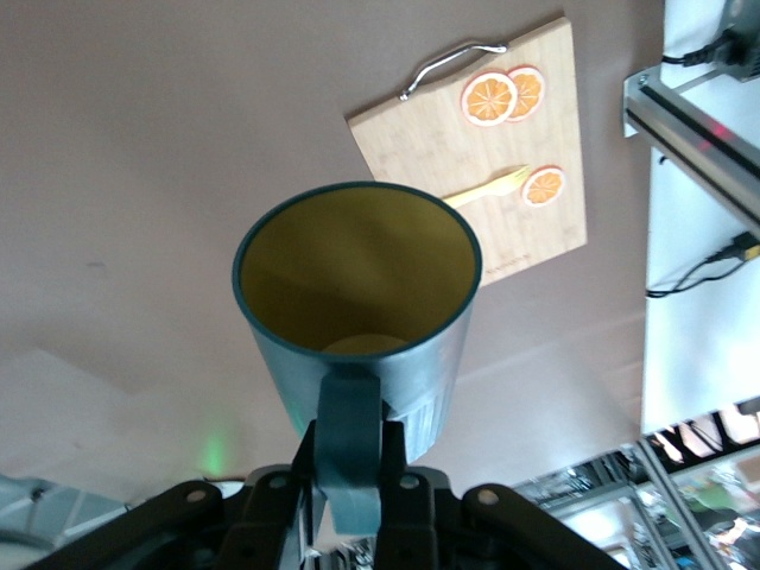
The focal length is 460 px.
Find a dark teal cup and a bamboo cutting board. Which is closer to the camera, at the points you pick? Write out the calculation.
Dark teal cup: pixel (356, 297), depth: about 19.0 cm
Bamboo cutting board: pixel (545, 226), depth: about 63.6 cm
Compare the depths: 19.0 < 63.6
Closer to the camera: dark teal cup
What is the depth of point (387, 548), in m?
0.086
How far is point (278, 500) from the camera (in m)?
0.109
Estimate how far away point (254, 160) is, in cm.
49.8
